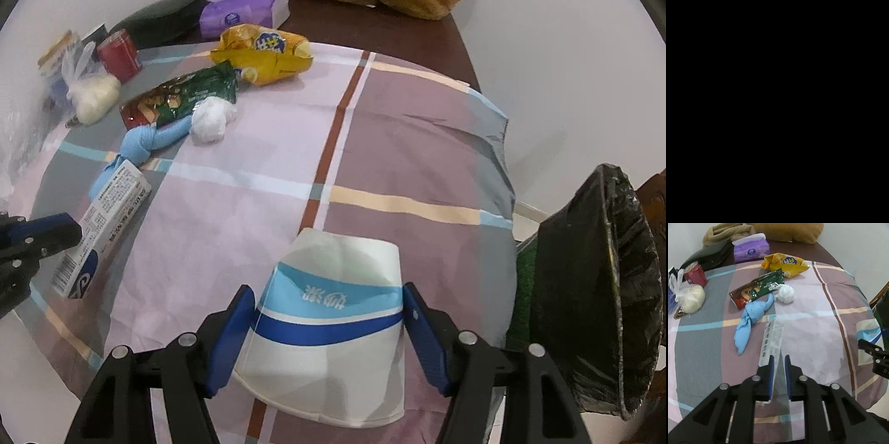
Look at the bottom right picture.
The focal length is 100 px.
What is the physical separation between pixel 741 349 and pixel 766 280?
0.170 m

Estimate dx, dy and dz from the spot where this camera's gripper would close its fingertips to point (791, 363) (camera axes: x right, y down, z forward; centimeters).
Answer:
(2.4, 2.3, 5.6)

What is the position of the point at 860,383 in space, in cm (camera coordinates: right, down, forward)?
(19.2, 11.8, 16.9)

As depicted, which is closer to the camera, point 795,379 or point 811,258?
point 795,379

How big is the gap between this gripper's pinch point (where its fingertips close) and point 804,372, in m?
0.080

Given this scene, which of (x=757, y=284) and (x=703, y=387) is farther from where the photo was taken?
(x=757, y=284)

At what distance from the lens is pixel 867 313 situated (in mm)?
241

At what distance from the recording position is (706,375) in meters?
0.166

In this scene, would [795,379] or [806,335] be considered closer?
[795,379]

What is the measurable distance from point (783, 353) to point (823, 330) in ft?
0.327

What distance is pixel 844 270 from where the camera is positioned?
0.320 meters

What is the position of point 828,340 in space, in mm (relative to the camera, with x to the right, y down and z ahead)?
(108, 16, 207)

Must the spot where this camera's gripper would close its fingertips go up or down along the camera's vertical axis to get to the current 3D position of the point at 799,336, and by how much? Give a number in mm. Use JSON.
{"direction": "up", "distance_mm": 27}

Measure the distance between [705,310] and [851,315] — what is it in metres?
0.395

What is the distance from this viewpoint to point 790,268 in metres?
0.238

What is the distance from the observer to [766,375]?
0.272 ft

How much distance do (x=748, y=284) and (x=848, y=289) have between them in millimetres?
313

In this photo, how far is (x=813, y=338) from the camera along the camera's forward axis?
20.8 centimetres

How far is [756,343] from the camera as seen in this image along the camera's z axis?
0.199m

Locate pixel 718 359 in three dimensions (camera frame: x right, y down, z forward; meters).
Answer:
(-0.120, 0.053, 0.182)

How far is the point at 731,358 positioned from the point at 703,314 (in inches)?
5.81

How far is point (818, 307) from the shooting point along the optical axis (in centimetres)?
23.7

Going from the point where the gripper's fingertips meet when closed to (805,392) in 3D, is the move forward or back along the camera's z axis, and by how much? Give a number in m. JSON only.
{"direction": "back", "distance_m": 0.065}

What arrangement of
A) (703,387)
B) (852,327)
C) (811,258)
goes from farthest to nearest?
(811,258)
(852,327)
(703,387)

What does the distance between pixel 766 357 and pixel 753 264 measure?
31.2 cm

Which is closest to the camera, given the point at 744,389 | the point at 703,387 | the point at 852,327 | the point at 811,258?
the point at 744,389

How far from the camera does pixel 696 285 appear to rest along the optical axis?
0.207m
